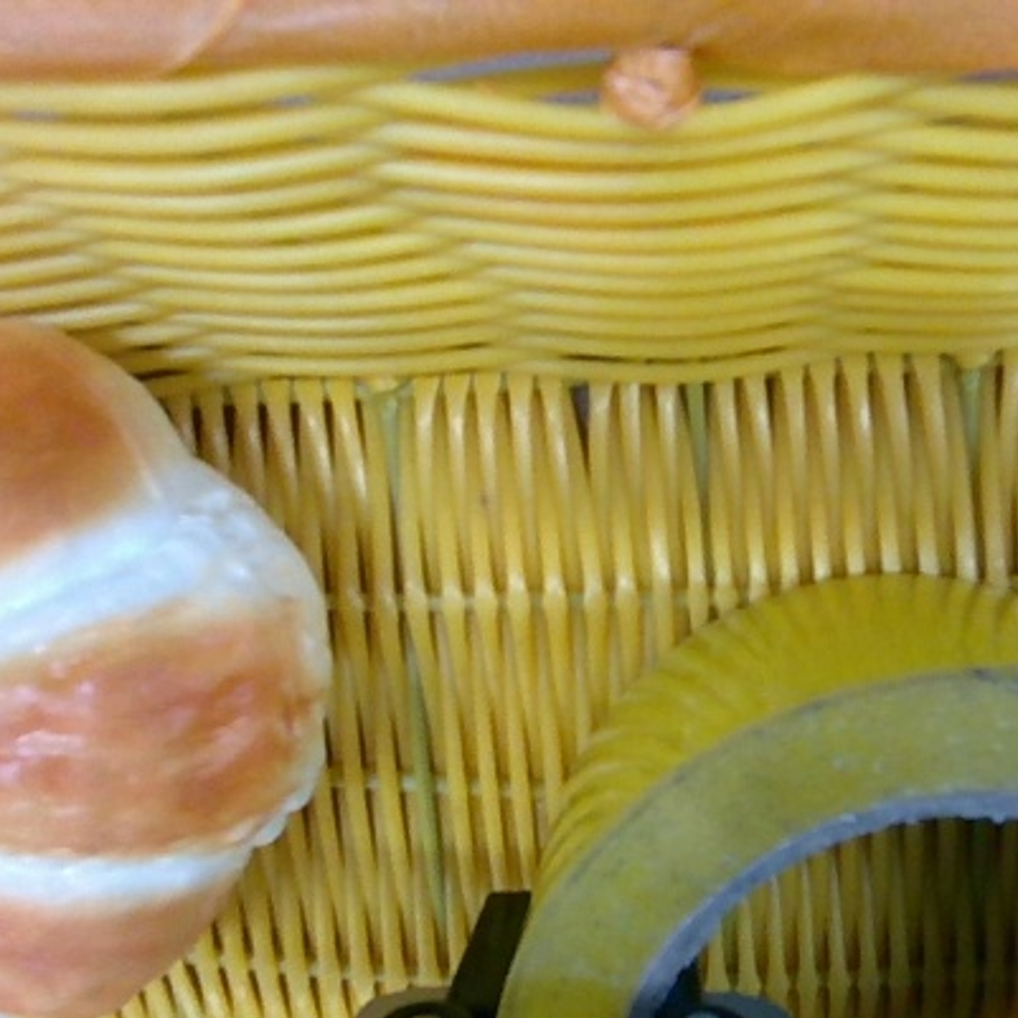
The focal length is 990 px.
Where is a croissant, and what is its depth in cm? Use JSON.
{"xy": [69, 661], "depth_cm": 10.9}
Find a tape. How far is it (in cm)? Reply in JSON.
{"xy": [920, 742], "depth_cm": 10.6}
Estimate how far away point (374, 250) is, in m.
0.12
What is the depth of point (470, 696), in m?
0.16
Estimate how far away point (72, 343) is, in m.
0.12
